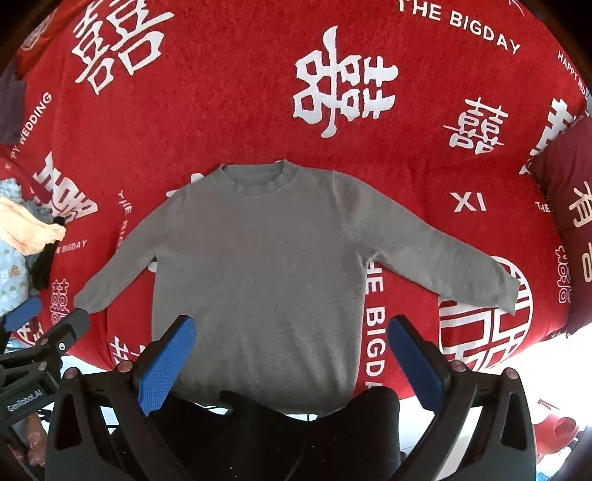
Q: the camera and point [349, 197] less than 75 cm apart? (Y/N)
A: Y.
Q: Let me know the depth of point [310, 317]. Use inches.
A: 13.9 in.
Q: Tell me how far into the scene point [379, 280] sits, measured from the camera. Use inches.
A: 14.2 in.
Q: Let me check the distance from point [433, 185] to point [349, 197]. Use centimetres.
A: 21.3 cm.
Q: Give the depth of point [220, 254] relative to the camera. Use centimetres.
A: 40.5 cm.
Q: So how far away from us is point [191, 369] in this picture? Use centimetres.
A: 35.8 cm.
